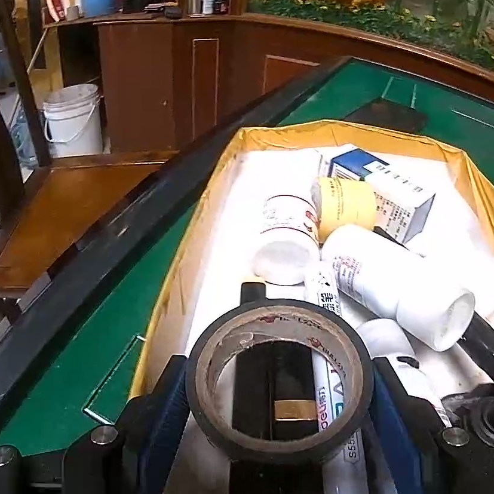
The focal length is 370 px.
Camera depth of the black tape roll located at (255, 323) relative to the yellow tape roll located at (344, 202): closer.
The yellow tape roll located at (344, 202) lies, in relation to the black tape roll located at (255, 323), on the right side of it in the image.
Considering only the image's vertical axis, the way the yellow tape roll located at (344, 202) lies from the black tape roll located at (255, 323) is up.
